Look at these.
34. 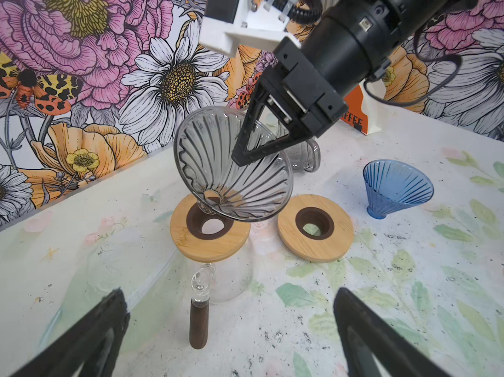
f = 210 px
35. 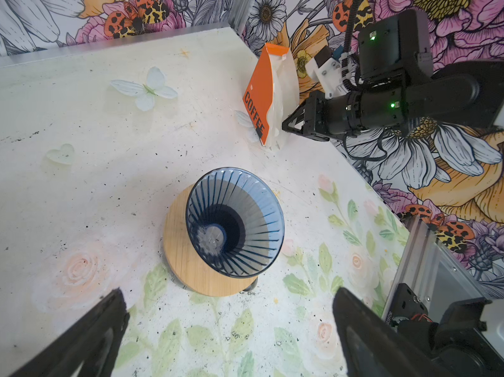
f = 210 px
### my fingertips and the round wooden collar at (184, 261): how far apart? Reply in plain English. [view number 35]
Approximately 12.6 centimeters.

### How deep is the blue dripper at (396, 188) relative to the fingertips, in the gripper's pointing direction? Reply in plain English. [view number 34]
25.7 centimeters or so.

